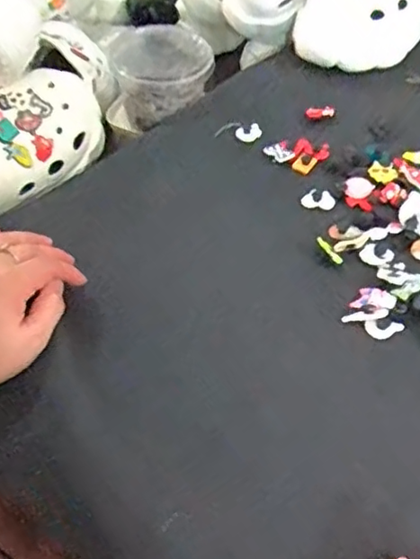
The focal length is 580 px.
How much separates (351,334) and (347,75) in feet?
1.287

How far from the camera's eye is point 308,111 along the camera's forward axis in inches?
25.95

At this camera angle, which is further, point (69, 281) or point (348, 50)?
point (348, 50)

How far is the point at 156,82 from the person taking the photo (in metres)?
0.669

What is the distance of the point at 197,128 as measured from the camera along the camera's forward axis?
0.648 m

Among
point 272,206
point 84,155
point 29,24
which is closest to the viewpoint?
point 272,206

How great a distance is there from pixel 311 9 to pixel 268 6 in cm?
5.2

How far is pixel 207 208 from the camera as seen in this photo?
57.1cm

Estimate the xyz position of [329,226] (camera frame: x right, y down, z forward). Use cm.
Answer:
(11.0, -4.6, 54.9)

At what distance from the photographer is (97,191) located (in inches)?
23.54

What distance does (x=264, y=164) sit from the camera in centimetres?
60.9

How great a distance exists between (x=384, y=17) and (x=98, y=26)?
477 millimetres

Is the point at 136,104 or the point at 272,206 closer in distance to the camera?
the point at 272,206

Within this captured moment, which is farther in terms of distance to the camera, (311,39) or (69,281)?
(311,39)

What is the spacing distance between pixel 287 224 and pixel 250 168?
8.3 centimetres

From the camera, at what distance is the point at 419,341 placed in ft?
1.501

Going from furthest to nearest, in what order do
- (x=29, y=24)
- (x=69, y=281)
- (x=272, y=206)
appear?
(x=29, y=24) → (x=272, y=206) → (x=69, y=281)

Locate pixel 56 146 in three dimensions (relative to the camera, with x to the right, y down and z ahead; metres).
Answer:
(-0.163, -0.137, 0.645)

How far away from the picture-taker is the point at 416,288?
482 millimetres

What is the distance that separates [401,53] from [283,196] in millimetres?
296

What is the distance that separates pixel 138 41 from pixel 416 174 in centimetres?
35.8

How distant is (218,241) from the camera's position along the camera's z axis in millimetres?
549

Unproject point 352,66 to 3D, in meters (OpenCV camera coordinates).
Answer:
(0.168, -0.244, 0.726)
